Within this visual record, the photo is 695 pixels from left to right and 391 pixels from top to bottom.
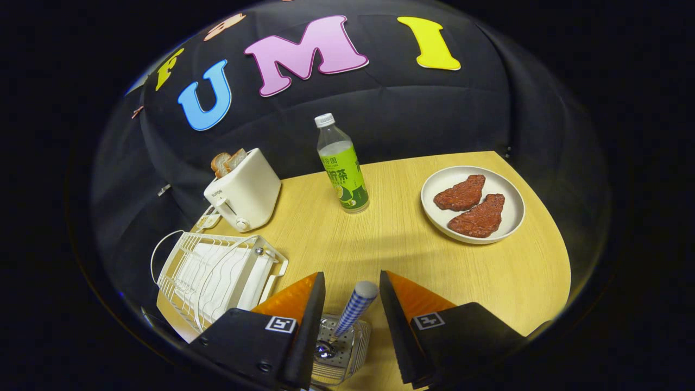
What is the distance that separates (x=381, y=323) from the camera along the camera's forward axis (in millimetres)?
174

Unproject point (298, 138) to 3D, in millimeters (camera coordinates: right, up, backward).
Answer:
(-178, 244, -538)

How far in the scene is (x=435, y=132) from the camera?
0.50m

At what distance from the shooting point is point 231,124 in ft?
1.58

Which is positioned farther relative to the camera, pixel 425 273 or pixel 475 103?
pixel 475 103

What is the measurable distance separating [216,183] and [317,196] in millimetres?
256

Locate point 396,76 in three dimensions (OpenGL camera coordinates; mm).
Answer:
(128, 423, -378)

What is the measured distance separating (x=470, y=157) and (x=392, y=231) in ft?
1.10

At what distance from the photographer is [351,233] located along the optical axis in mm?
311

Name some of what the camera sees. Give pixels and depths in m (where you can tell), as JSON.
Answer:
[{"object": "white wire dish rack", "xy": [217, 271]}, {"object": "spoon", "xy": [353, 310]}, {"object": "white toaster", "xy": [244, 191], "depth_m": 0.336}, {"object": "green-labelled bottle", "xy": [342, 170], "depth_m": 0.278}, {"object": "small perforated metal basket", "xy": [363, 332]}, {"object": "white plate", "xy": [506, 188]}]

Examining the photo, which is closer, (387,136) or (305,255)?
(305,255)

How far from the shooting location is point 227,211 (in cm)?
33.9

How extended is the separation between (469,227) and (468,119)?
1.605 ft

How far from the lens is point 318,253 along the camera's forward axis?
0.30 meters

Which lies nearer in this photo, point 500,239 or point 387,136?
point 500,239

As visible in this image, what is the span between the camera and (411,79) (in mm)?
379

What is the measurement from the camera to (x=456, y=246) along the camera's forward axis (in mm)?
223

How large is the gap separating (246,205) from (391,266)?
32.7 centimetres
